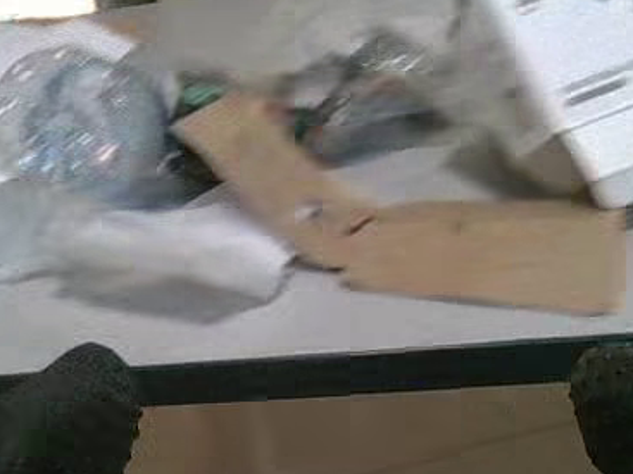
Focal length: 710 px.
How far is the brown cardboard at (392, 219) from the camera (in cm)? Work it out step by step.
Actual span: about 14.1 cm
Endpoints: (205, 161), (623, 292)
Apparent span = sqrt((623 - 205)^2 + (292 - 161)^2) = 438 px
Depth = focal length * actual span / apparent span = 710 * 14.1 / 438 = 22.9 cm
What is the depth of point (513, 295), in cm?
21.3
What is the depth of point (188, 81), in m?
0.322
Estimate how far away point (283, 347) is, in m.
0.213
